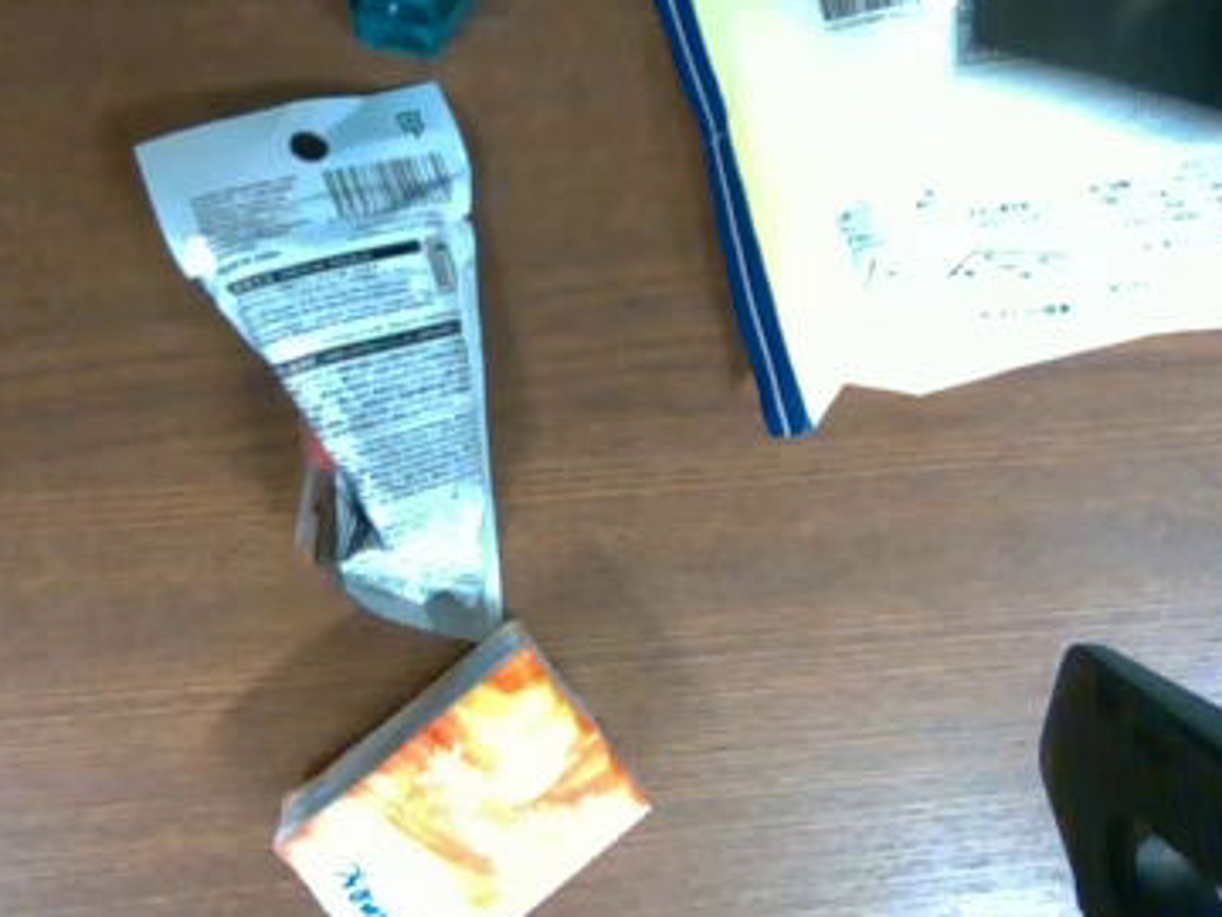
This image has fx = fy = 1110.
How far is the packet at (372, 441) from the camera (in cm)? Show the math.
Actual size: about 13.2 cm
Opposite edges: (289, 107), (419, 627)
Size in pixels = sqrt((419 - 289)^2 + (627 - 107)^2) = 536 px
Distance = focal length * actual size / size in pixels = 1110 * 13.2 / 536 = 27.3 cm
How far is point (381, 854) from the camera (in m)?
0.249
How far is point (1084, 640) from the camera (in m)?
0.298
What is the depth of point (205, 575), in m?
0.279
